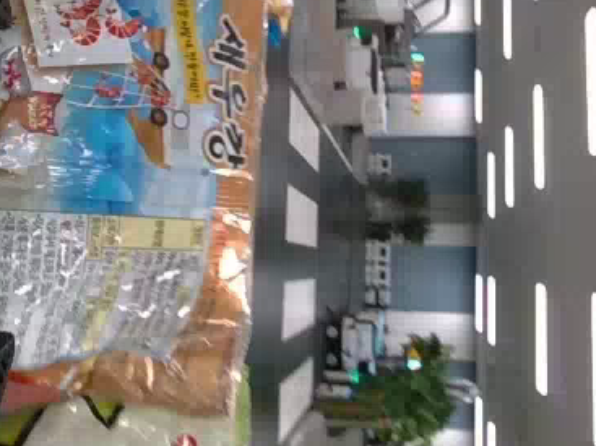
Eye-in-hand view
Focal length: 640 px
From the lens, the upright snack bag at [85, 281] is about 8 inches away.
The segment joining the spot at pixel [33, 31] and the spot at pixel [247, 208] has a length of 4 inches.
Between the spot at pixel [273, 359] and the spot at pixel [111, 130], the greater distance from the camera belongs to the spot at pixel [273, 359].
The nearer to the camera, of the spot at pixel [223, 156] and the spot at pixel [33, 31], is the spot at pixel [33, 31].
